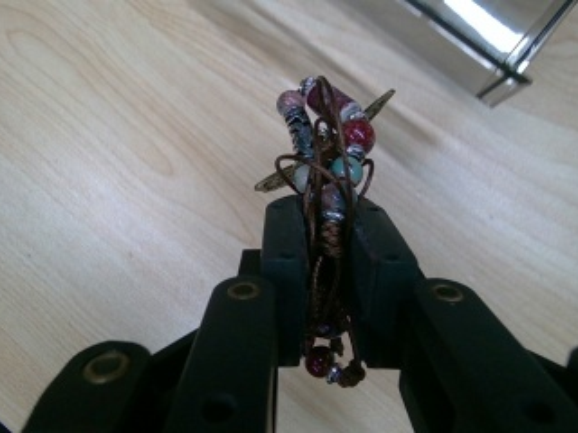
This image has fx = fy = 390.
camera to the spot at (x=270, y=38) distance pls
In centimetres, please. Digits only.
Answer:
17.8
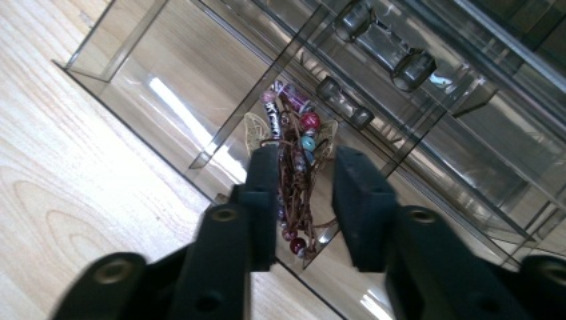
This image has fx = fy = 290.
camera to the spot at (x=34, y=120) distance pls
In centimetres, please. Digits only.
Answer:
18.9
